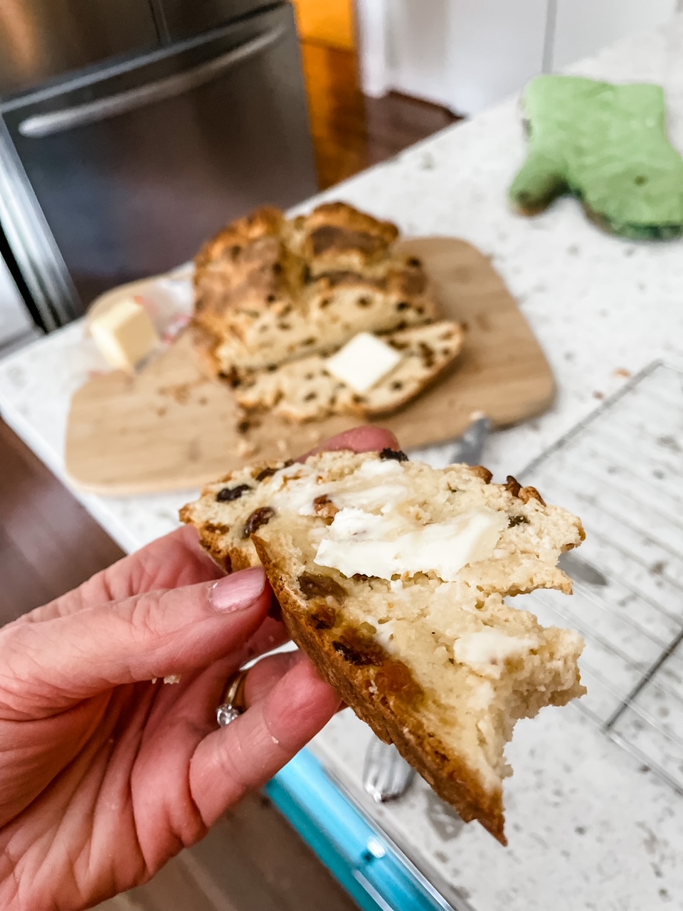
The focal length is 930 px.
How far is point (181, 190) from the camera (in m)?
2.172
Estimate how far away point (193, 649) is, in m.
0.737
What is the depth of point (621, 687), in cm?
86.6
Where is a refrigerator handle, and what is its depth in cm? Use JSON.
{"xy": [146, 91], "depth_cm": 194.1}
